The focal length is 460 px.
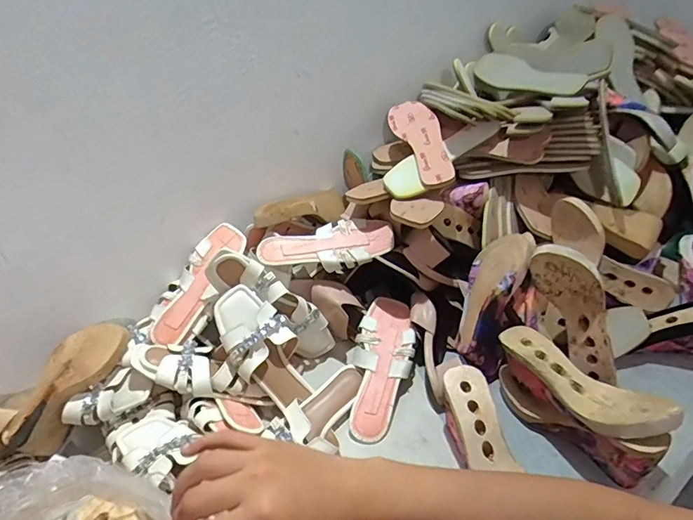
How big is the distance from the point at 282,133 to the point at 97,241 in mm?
353

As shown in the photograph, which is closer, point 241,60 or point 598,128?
point 241,60

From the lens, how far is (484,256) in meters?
0.736

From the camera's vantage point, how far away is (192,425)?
0.654 metres

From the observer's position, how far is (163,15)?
0.652m

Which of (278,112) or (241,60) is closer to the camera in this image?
(241,60)

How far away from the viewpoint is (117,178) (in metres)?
0.703

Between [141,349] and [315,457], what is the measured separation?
48.2 cm

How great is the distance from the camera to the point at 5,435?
0.636 metres

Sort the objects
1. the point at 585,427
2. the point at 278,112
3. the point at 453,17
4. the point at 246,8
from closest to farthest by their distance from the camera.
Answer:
the point at 585,427
the point at 246,8
the point at 278,112
the point at 453,17

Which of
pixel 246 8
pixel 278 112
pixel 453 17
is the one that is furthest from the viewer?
pixel 453 17

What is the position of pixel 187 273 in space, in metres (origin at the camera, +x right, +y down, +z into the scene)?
(-0.272, 0.022, 0.789)

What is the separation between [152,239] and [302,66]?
385 millimetres

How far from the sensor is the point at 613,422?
552 millimetres

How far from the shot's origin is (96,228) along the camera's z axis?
70.4cm

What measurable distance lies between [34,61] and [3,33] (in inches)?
1.62

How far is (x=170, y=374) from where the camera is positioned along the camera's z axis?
2.218 feet

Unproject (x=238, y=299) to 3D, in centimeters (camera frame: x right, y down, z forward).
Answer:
(-16.8, 6.2, 71.7)

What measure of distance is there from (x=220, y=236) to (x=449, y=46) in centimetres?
64.0

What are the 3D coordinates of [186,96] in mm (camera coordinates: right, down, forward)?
(-249, -253, 717)

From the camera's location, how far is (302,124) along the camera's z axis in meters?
0.837

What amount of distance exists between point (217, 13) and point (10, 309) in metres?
0.533

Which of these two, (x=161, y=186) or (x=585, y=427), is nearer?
(x=585, y=427)
